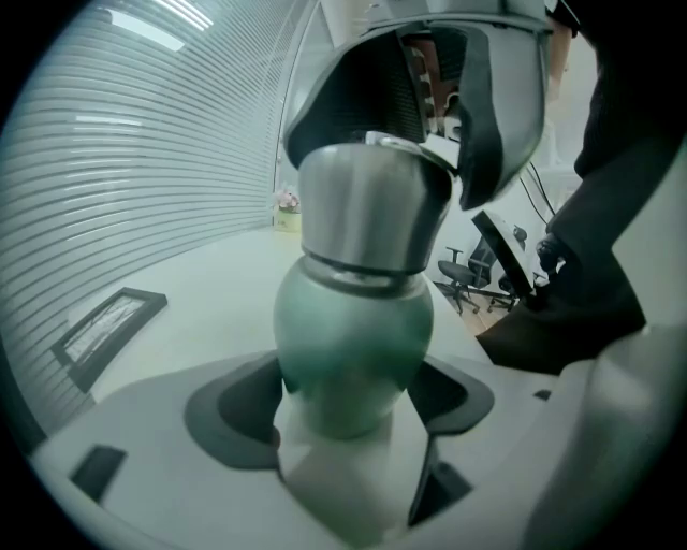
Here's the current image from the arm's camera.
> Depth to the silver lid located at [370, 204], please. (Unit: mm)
49
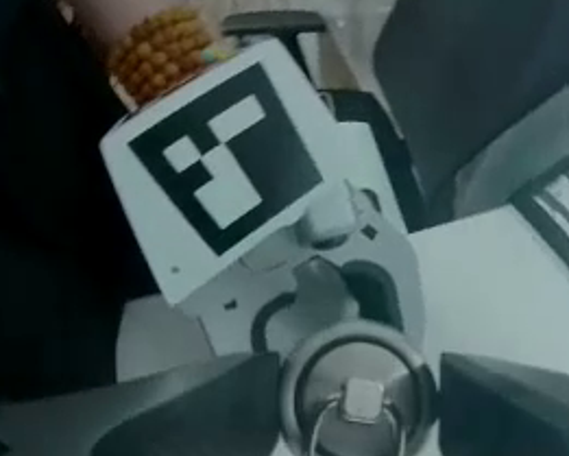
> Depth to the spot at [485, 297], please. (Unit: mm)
230
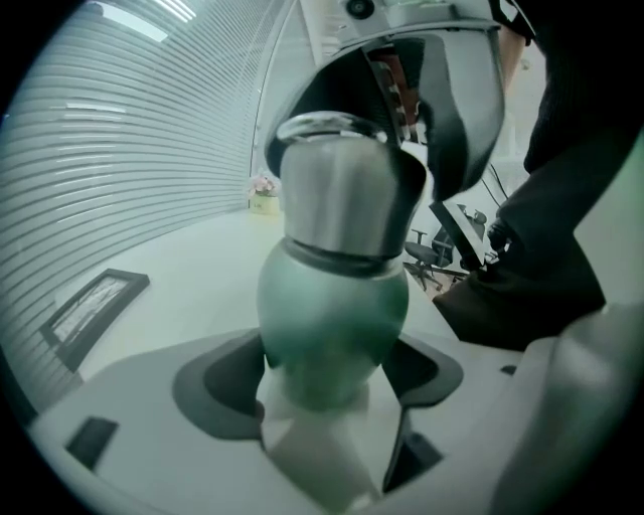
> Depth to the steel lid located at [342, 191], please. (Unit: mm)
49
